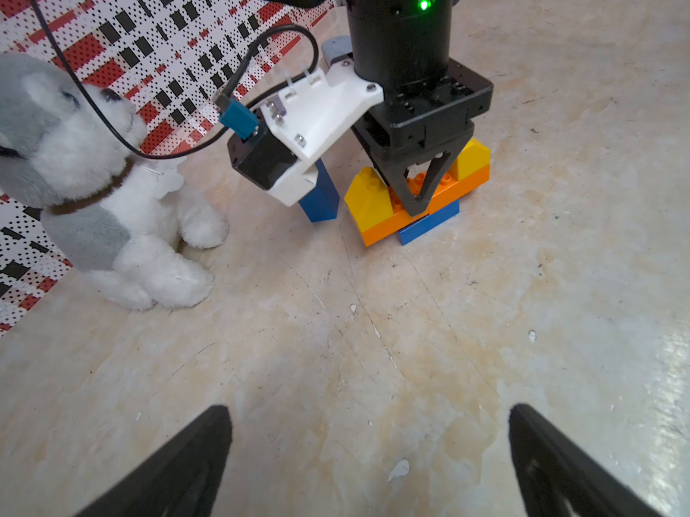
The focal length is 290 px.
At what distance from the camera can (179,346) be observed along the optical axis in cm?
31.3

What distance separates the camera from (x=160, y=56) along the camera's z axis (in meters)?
0.52

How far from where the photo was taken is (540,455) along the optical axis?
0.07 meters

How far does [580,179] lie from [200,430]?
321 mm

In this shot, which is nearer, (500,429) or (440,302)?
(500,429)

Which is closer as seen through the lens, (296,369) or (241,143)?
(241,143)

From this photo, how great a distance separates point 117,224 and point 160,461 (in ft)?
0.91

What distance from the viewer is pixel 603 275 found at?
0.20 metres

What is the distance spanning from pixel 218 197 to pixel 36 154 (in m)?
0.21

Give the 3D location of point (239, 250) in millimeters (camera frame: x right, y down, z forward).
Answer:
(-124, -9, 358)

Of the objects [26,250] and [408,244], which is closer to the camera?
[408,244]

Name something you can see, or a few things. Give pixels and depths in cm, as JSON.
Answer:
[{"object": "bench", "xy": [395, 358], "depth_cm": 22.6}, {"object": "yellow brick", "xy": [367, 197], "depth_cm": 23.7}, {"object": "orange crossbar", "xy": [395, 218], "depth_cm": 24.8}, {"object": "loose blue brick", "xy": [319, 197], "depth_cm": 30.8}, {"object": "blue base brick", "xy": [429, 220], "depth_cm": 26.7}]

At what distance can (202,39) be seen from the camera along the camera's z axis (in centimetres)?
55.9

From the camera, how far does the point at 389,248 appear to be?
281 millimetres

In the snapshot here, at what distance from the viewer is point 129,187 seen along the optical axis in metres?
0.29

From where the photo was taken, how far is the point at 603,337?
0.599ft

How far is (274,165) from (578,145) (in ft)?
0.94

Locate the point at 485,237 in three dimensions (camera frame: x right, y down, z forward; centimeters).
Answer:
(12.7, -1.8, 25.1)
